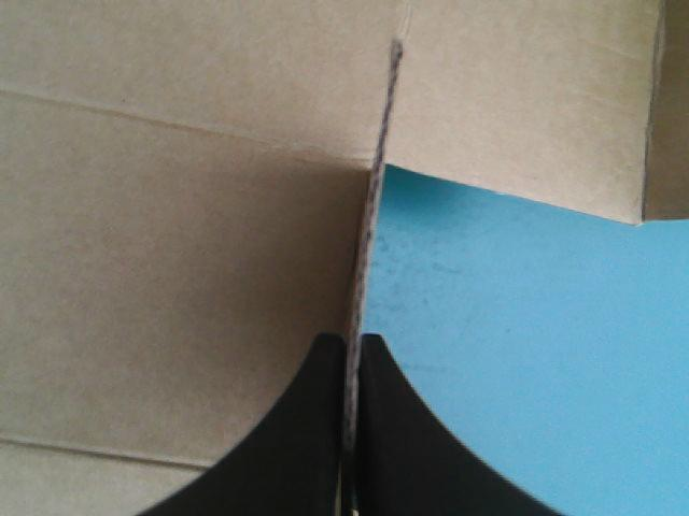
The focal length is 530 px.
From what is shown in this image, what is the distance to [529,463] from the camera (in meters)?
0.268

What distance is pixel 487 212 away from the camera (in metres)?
0.259

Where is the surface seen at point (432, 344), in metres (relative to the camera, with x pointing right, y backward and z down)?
(0.042, -0.251, 0.053)

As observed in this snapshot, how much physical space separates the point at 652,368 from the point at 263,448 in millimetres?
286

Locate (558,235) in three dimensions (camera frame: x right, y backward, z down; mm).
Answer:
(109, -272, 1)

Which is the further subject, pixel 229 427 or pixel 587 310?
pixel 587 310

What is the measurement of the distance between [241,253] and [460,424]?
135mm

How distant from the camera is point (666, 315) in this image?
29.4 cm

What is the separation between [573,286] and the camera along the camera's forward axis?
0.275 meters

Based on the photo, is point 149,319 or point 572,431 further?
point 572,431

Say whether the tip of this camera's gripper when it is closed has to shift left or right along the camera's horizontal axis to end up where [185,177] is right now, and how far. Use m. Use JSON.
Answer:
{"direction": "left", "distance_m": 0.063}

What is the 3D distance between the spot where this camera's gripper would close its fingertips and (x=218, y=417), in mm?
110

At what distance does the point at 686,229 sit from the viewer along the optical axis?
0.977ft

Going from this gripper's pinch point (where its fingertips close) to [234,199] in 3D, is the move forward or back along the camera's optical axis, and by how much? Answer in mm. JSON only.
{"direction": "forward", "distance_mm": 90}

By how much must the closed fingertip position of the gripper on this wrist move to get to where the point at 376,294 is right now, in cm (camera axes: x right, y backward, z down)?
(1.4, -11.9, -0.4)

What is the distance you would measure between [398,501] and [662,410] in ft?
0.971

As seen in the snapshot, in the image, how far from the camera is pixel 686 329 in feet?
0.981

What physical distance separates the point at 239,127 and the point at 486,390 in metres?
0.170

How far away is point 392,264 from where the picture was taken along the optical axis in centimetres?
24.4

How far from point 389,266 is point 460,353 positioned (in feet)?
0.185

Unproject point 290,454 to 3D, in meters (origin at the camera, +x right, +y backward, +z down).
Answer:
(-0.007, -0.073, 0.030)

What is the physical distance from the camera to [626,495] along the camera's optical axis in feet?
0.944

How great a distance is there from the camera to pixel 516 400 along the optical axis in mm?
265

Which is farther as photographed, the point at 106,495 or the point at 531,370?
the point at 531,370

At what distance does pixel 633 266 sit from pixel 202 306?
0.735ft
